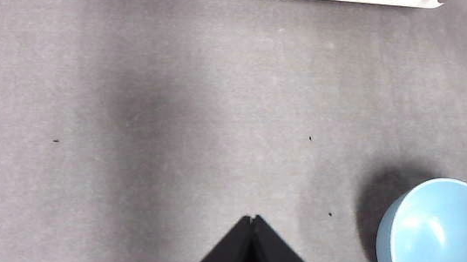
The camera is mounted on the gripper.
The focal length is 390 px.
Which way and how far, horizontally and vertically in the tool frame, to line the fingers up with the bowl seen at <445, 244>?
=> right by 185 millimetres and down by 149 millimetres
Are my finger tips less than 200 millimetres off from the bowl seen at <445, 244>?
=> no
